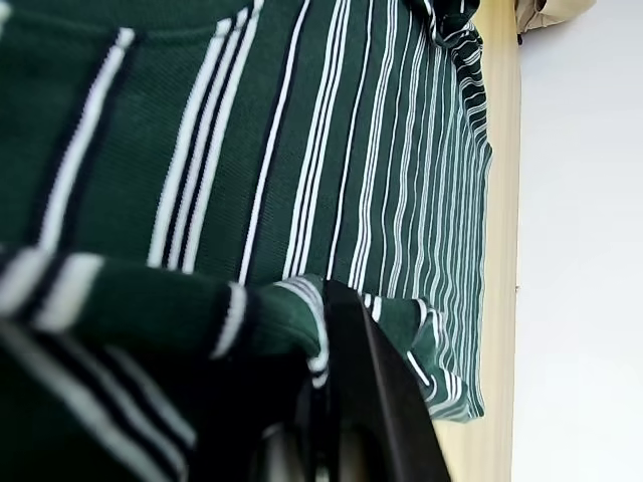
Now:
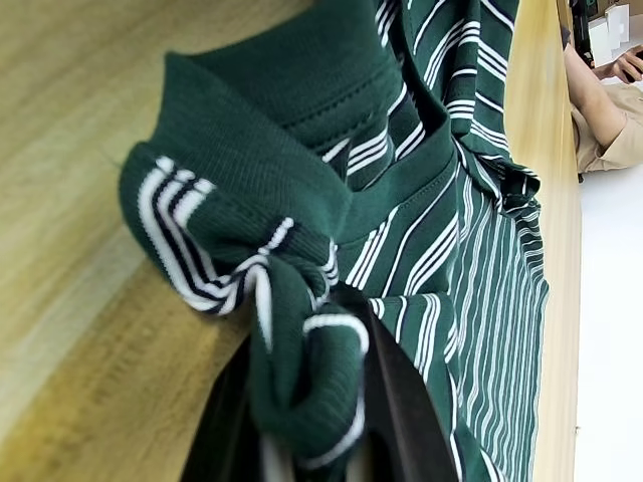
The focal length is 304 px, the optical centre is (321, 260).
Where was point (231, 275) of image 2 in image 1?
moved
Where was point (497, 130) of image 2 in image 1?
out of view
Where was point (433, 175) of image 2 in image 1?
out of view
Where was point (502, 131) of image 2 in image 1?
out of view
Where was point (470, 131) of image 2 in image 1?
out of view
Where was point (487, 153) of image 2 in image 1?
out of view
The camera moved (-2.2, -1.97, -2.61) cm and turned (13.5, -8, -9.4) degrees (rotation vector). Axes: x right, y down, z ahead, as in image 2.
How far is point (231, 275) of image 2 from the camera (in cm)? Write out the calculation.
Match in image 1: it moved, so can't triangulate
Depth ≈ 7.3 cm
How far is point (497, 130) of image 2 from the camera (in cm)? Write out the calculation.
Match in image 1: out of view, so can't triangulate
Depth ≈ 25.1 cm
